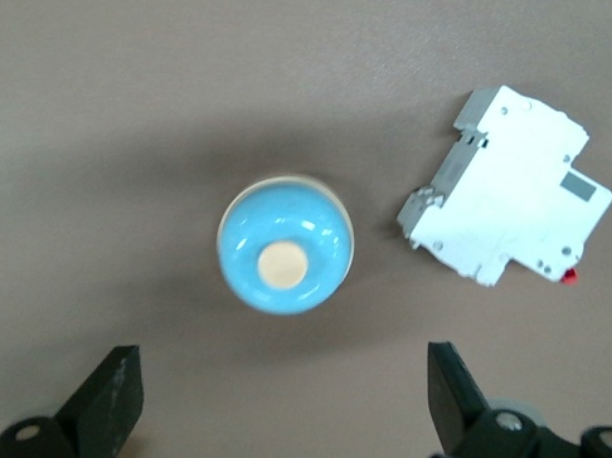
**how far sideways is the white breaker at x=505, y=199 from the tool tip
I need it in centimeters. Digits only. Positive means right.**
8.9

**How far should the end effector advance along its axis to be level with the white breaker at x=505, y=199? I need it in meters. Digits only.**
0.041

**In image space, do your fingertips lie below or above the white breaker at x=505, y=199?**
below

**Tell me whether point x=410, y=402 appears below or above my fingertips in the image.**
below

